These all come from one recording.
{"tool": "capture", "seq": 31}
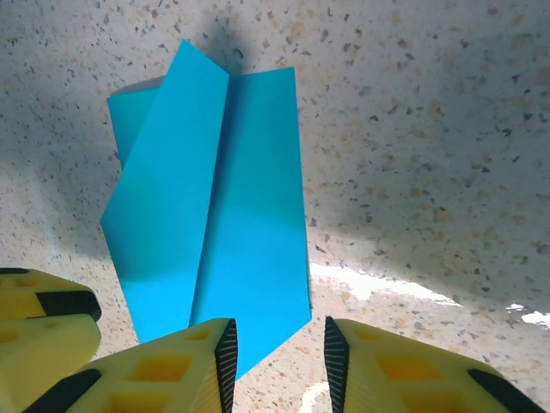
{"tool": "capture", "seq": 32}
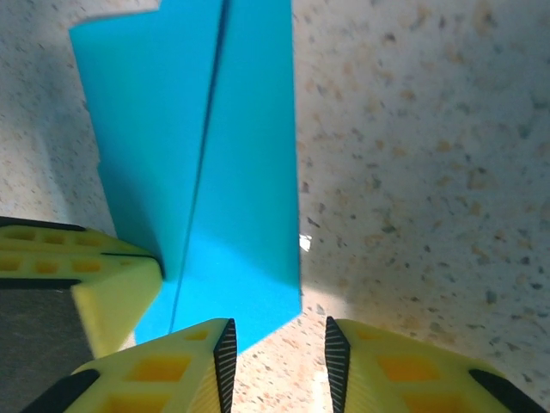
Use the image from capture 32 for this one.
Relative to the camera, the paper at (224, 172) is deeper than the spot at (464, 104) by 40 mm.
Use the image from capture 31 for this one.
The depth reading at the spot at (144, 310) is 168 mm.
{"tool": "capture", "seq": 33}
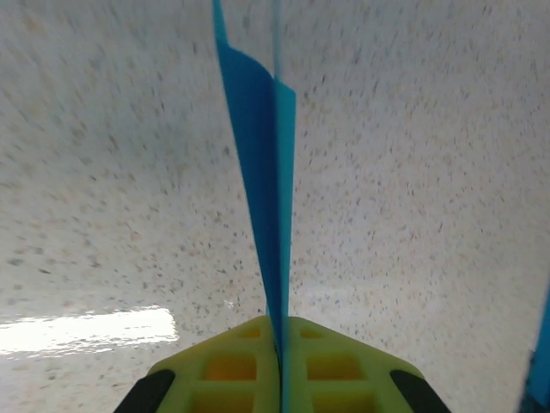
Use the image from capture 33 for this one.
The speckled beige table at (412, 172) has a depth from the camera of 251 mm.
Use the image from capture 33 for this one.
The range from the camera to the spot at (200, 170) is 179 mm.
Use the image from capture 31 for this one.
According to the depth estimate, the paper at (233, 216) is 135 mm from the camera.
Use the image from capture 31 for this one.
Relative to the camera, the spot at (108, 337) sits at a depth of 223 mm.
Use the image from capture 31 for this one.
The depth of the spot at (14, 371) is 104 mm.
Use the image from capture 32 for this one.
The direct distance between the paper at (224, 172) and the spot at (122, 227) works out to 74 mm.
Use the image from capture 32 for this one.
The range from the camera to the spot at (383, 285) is 88 mm.
